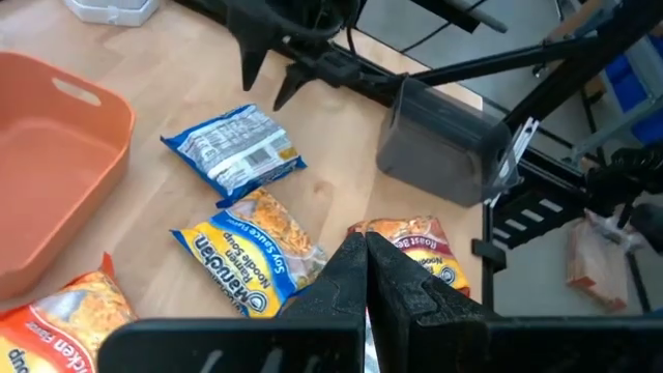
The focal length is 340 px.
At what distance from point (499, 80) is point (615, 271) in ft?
5.18

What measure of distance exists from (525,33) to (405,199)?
3579mm

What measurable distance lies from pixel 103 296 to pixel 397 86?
483mm

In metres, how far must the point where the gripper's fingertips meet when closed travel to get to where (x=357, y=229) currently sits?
0.30

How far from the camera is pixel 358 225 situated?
412 millimetres

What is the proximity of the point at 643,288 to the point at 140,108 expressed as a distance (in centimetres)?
227.9

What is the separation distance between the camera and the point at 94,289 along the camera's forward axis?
0.27 m

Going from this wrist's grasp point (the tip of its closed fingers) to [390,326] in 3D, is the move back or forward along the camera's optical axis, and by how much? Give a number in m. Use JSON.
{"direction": "back", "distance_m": 0.036}

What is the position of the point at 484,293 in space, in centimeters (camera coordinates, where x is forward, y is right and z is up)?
(44.7, 20.1, -13.9)

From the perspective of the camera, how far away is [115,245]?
0.32 m

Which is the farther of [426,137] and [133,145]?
[426,137]

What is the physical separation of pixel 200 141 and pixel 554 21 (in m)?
4.62

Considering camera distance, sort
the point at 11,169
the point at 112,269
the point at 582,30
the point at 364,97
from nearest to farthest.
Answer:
the point at 112,269, the point at 11,169, the point at 582,30, the point at 364,97

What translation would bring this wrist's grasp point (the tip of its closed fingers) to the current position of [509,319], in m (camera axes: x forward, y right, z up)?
(-0.074, 0.009, 0.005)

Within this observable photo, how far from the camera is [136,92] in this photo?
0.42m

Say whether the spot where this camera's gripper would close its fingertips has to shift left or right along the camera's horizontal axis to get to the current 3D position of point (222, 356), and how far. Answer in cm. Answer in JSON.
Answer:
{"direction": "left", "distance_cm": 2.2}

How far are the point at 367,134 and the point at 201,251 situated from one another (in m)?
0.31

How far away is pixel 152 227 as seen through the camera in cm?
34.4

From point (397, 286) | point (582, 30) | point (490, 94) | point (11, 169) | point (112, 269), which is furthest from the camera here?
point (490, 94)

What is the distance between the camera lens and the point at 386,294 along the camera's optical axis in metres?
0.07

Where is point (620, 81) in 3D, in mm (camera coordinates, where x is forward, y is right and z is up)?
(2086, 1795, 682)

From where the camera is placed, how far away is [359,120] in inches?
21.31

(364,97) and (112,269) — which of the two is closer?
(112,269)

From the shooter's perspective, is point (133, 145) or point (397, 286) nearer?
point (397, 286)

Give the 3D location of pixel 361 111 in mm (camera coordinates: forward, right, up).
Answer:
(555, 44, 129)

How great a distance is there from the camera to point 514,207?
67.0cm

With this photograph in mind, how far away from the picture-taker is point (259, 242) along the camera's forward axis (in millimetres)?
340
